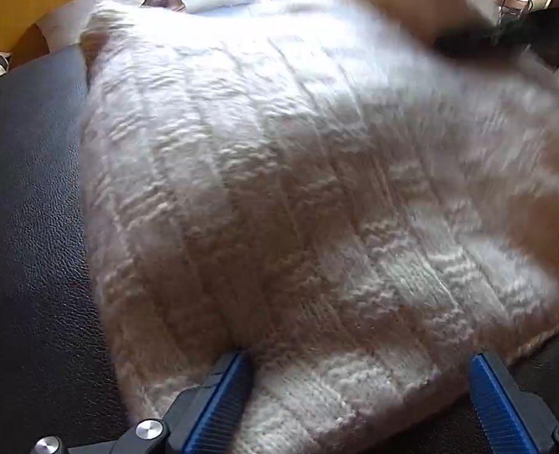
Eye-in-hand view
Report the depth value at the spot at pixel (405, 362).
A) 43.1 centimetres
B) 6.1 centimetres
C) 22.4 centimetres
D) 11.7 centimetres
D) 11.7 centimetres
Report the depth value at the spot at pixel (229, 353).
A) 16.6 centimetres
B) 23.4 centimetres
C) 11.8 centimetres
C) 11.8 centimetres
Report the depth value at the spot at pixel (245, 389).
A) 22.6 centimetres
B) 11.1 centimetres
B) 11.1 centimetres
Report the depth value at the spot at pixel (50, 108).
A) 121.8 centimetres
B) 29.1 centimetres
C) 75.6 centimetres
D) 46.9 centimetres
B) 29.1 centimetres
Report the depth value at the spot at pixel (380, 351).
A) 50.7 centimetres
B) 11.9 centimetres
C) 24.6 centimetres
B) 11.9 centimetres
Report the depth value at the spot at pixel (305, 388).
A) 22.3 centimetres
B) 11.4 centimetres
B) 11.4 centimetres
